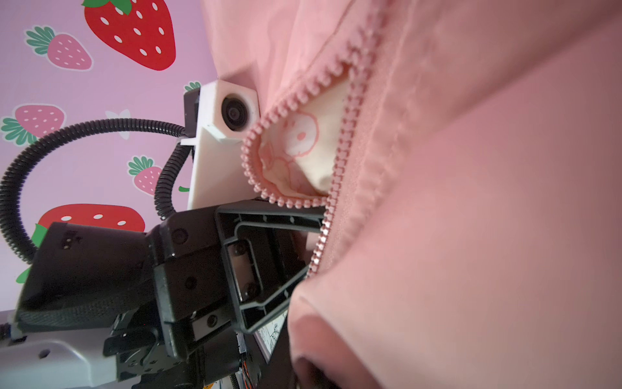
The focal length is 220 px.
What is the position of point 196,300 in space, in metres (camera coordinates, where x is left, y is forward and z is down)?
(0.056, 0.110, 0.052)

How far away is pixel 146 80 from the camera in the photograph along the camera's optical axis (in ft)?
1.732

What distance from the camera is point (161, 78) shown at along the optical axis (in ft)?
1.780

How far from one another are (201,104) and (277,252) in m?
0.096

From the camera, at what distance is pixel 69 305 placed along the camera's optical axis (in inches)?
4.96

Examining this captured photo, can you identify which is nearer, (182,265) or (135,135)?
(182,265)

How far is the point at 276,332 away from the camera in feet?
0.824

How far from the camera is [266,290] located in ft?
0.370

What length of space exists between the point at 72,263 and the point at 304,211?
0.146 meters

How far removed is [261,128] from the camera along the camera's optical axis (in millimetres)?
77

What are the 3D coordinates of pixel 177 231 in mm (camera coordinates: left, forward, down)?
(65, 109, 20)

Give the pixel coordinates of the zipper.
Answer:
(336,188)

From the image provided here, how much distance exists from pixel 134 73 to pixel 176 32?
0.475 feet

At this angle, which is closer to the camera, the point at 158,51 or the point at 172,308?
the point at 172,308

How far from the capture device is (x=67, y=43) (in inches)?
18.00

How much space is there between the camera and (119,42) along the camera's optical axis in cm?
50.0

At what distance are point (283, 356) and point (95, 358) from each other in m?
0.194

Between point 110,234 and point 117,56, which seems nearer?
point 110,234
